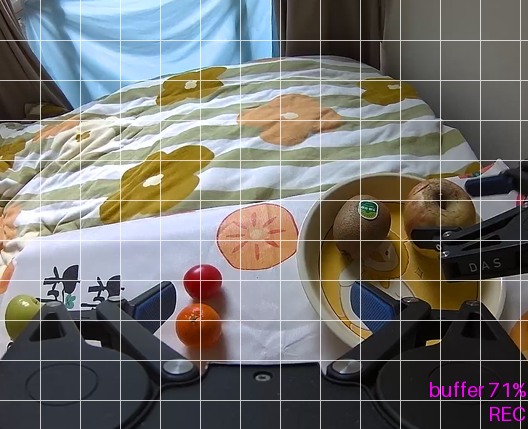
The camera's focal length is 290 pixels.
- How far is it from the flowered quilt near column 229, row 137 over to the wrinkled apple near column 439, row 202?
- Approximately 59.6 cm.
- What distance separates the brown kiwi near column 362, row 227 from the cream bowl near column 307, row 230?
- I get 4.8 cm.
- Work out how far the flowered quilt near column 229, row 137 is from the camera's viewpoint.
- 72.6 cm, roughly.
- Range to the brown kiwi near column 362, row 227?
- It's roughly 23.3 cm from the lens.
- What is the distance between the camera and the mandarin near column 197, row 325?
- It's 20.0 cm away.
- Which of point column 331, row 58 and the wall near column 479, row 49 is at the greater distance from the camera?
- Point column 331, row 58, by depth.
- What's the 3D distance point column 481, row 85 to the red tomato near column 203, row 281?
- Just about 98.7 cm.
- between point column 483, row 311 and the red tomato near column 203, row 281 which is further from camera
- It would be the red tomato near column 203, row 281.
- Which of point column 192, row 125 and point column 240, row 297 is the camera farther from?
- It's point column 192, row 125.
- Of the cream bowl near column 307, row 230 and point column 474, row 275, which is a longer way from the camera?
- That would be the cream bowl near column 307, row 230.
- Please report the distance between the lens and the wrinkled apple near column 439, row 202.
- Looks like 21.4 cm.
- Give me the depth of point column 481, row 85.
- 65.7 cm, roughly.
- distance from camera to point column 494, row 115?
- Approximately 64.3 cm.
